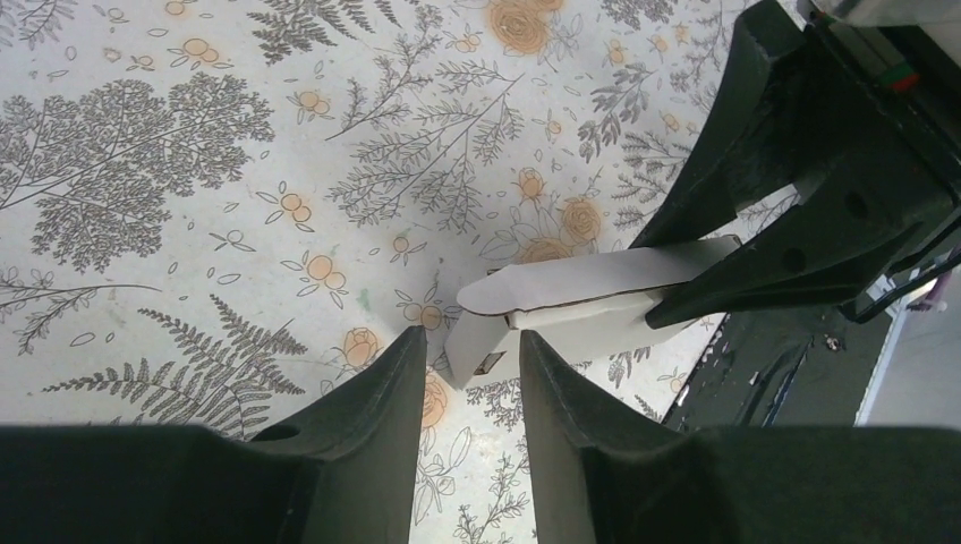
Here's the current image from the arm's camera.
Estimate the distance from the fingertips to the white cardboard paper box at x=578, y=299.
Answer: Right now, the white cardboard paper box is 5.4 cm from the gripper tips.
